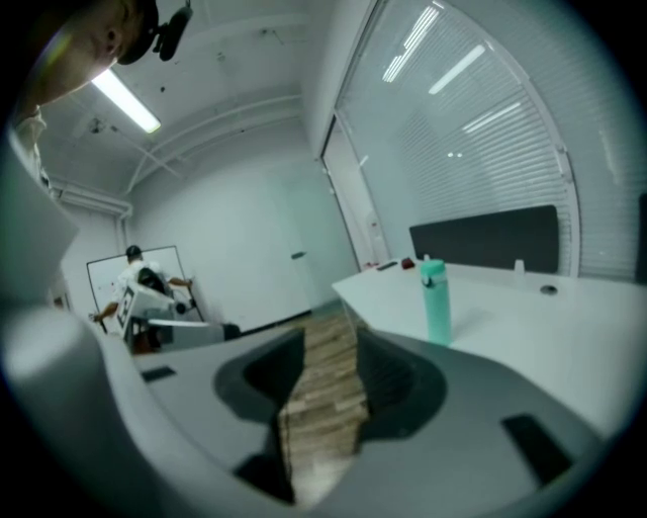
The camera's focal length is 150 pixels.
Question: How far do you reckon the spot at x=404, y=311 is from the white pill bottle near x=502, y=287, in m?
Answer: This image doesn't seem to have a white pill bottle in it.

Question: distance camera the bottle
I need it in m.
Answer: The camera is 0.30 m from the bottle.

